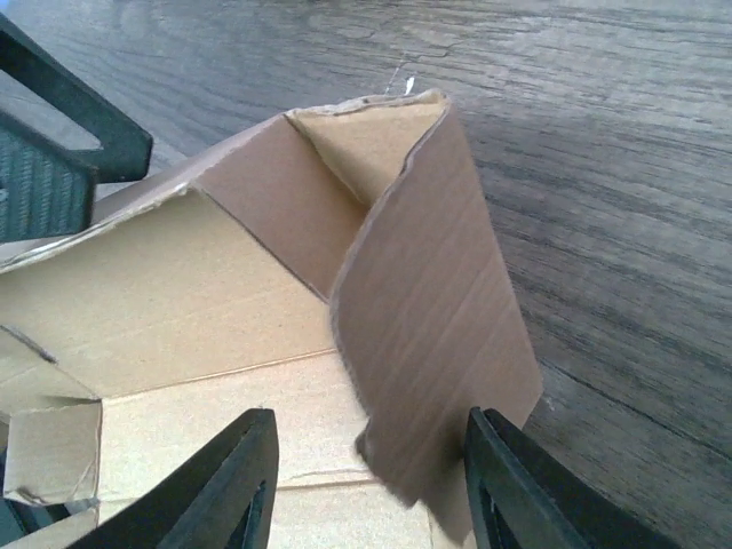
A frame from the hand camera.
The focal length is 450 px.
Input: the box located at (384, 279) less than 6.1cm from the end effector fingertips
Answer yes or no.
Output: Yes
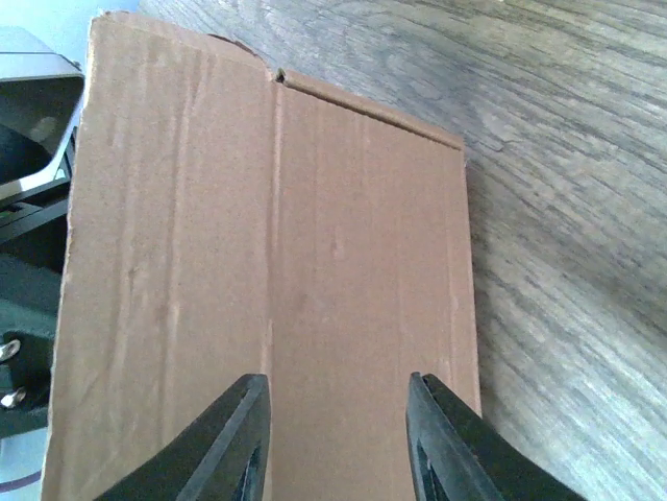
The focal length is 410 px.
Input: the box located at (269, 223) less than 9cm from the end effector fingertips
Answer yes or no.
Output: Yes
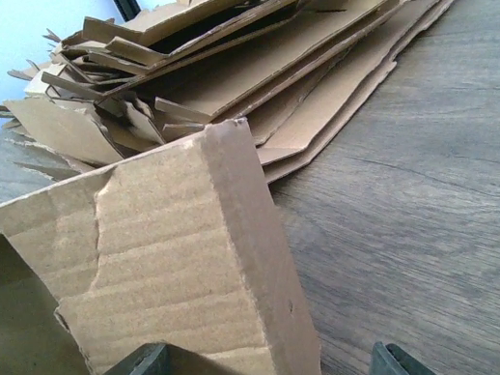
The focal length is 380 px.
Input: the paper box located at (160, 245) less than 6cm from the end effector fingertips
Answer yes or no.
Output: Yes
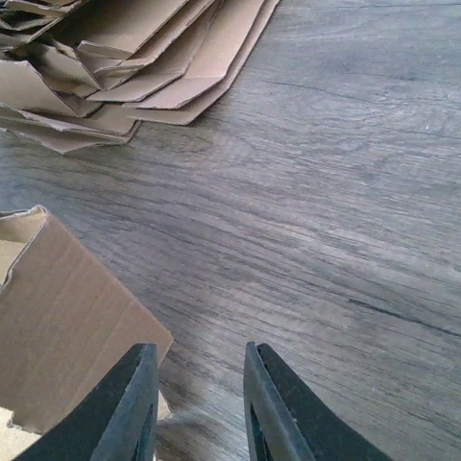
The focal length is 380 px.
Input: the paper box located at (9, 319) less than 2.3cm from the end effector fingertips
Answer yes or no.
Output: No
